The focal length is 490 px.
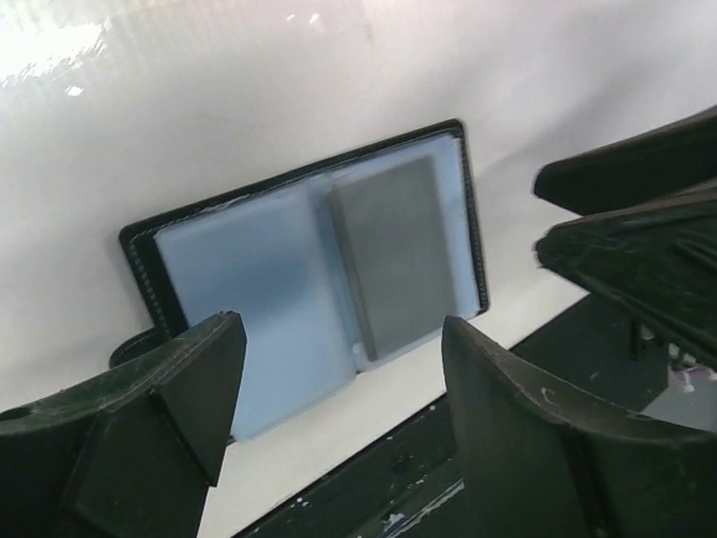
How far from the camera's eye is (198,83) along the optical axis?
17.1 cm

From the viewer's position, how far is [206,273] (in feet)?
0.598

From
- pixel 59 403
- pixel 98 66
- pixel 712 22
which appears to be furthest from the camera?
pixel 712 22

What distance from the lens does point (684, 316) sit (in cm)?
13.6

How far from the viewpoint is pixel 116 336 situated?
178mm

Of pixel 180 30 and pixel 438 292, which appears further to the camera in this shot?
pixel 438 292

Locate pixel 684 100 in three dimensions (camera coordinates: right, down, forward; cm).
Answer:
(21.5, -11.1, 31.8)

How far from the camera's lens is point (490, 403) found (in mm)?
92

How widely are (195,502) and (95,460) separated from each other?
4.8 cm

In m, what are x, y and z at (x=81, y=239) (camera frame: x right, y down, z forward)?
(-0.095, -0.010, 0.164)

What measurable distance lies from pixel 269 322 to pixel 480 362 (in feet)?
0.381

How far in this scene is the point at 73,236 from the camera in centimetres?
16.3

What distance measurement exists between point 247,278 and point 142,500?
0.115m

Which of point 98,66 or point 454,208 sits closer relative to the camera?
point 98,66

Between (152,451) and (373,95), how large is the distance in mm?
167

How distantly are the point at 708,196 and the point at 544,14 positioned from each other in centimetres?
15.9

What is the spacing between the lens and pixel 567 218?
0.950 ft

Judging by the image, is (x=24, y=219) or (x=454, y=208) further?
(x=454, y=208)

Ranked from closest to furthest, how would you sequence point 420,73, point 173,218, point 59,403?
point 59,403, point 173,218, point 420,73

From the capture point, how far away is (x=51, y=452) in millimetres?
57

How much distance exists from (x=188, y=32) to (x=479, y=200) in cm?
15.4

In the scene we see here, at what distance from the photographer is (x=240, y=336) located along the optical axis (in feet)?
0.473

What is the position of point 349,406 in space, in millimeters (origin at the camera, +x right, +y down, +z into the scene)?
(-4, 69, 244)
